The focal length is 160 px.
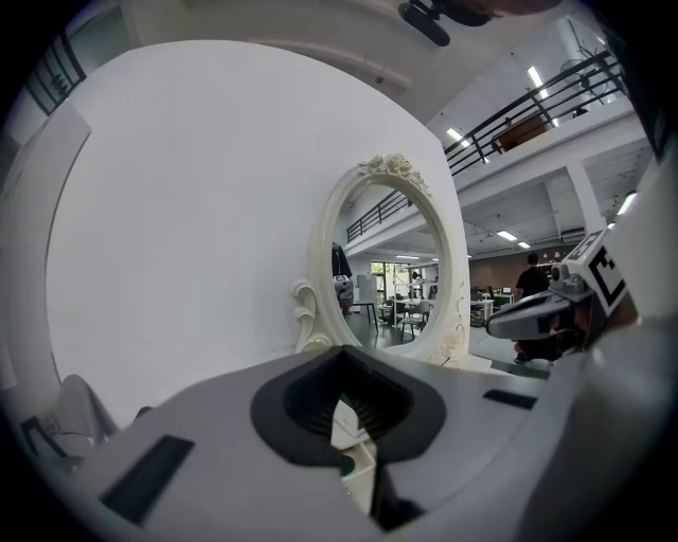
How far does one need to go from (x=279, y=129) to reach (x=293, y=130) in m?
0.047

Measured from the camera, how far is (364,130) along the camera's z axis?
19.90 inches

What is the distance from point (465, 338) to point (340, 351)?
73.2 centimetres

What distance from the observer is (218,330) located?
0.317 meters

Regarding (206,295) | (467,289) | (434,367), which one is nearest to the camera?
(434,367)

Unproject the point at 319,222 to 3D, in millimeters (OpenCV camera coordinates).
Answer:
(-47, -116, 380)

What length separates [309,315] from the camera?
1.177 feet

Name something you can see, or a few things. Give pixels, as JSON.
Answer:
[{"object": "mirror", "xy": [397, 286]}]

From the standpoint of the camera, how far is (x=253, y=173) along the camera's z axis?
364 mm

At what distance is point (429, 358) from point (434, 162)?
0.897 metres

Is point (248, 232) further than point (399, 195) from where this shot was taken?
No

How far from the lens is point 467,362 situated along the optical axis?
0.493 metres

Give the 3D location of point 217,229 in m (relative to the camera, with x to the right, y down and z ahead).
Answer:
(-0.294, -0.100, 0.330)

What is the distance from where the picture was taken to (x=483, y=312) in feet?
13.760

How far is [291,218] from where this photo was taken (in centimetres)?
39.1

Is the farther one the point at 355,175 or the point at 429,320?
the point at 429,320

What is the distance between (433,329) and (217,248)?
0.701 meters

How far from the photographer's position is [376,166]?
0.437m
